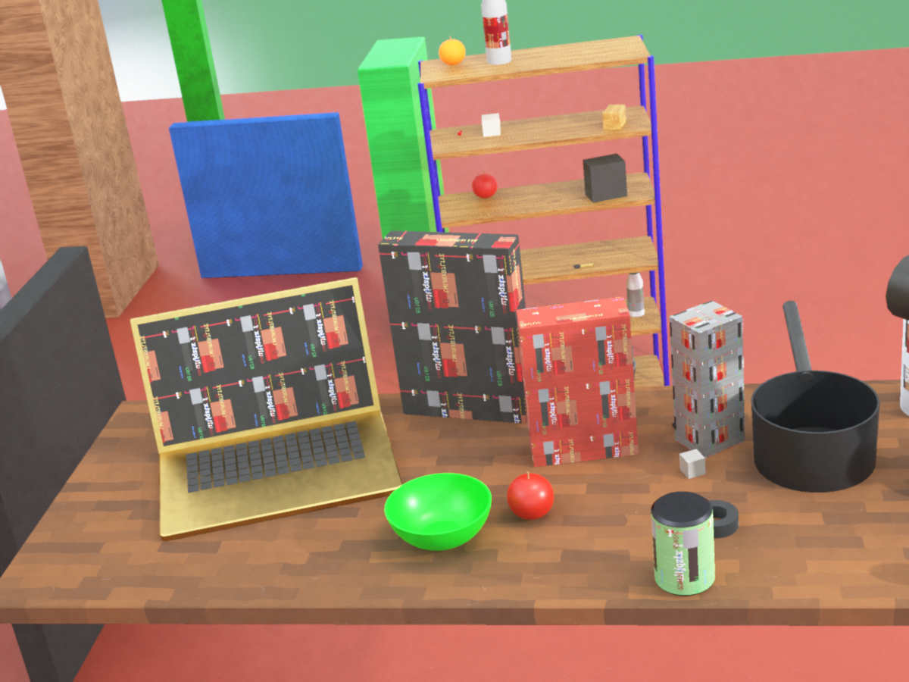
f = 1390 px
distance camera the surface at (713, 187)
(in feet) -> Around 16.1 ft.
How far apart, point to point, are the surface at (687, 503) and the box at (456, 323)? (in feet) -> The distance is about 1.7 ft.
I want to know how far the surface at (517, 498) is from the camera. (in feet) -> Around 6.1 ft.
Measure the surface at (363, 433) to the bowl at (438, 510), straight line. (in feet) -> Approximately 0.8 ft.
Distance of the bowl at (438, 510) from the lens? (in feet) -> Estimated at 6.3 ft.
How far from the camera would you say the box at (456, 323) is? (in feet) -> 6.8 ft from the camera.
